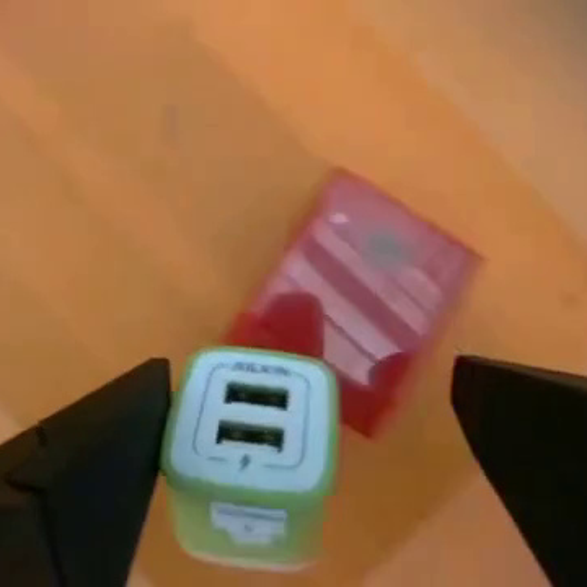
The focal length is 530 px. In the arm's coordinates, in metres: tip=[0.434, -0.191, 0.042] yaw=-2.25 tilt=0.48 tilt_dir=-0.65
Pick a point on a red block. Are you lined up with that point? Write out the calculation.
Red block: pixel (377, 302)
Where the gripper would land: (319, 380)
Offset right in the picture ~ 0.018 m
Offset up in the picture ~ 0.019 m
Picture right, in the arm's axes = (cos(yaw), sin(yaw)) = (cos(-2.25), sin(-2.25)) = (-0.628, -0.778)
Picture up, in the arm's axes = (-sin(yaw), cos(yaw)) = (0.778, -0.628)
Move = offset right * picture right + offset up * picture up = 0.018 * (-0.628, -0.778) + 0.019 * (0.778, -0.628) = (0.003, -0.026) m
New position = tip + move = (0.434, -0.191) + (0.003, -0.026) = (0.437, -0.217) m
Length of the move = sqrt(0.003**2 + (-0.026)**2) = 0.026 m
Lined up (within 0.02 m)? 0.026 >= 0.02, so no
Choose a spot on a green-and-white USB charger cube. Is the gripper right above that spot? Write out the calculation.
Green-and-white USB charger cube: pixel (242, 449)
Where the gripper would land: (319, 380)
Offset right in the picture ~ -0.015 m
Offset up in the picture ~ -0.011 m
Picture right, in the arm's axes = (cos(yaw), sin(yaw)) = (cos(-2.25), sin(-2.25)) = (-0.628, -0.778)
Picture up, in the arm's axes = (-sin(yaw), cos(yaw)) = (0.778, -0.628)
Move = offset right * picture right + offset up * picture up = -0.015 * (-0.628, -0.778) + (-0.011) * (0.778, -0.628) = (0.001, 0.019) m
New position = tip + move = (0.434, -0.191) + (0.001, 0.019) = (0.435, -0.172) m
Length of the move = sqrt(0.001**2 + 0.019**2) = 0.019 m
Lined up (within 0.02 m)? 0.019 < 0.02, so yes
